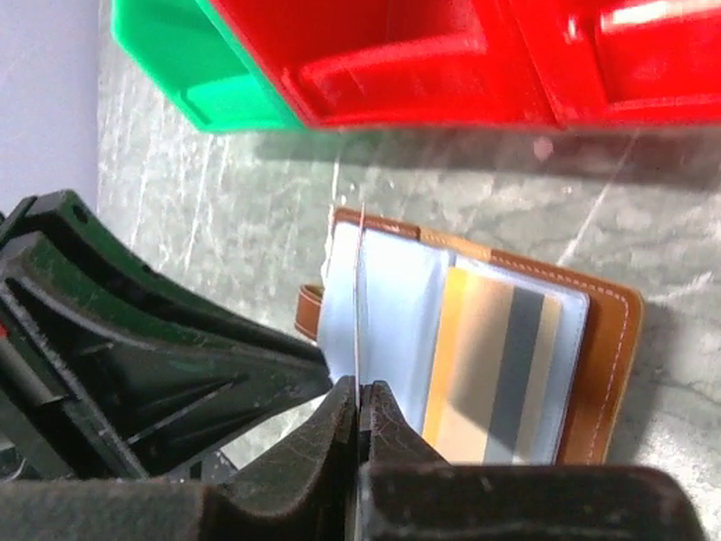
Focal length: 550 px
Taking x to grow rightward, would the offset dx = x_centre - x_object for the brown card holder at pixel (613, 327) be negative or positive?
Negative
Suppose a toy car drives from the brown card holder at pixel (613, 327) straight to the photo's left side. Does it have to cross the middle of the photo?
Yes
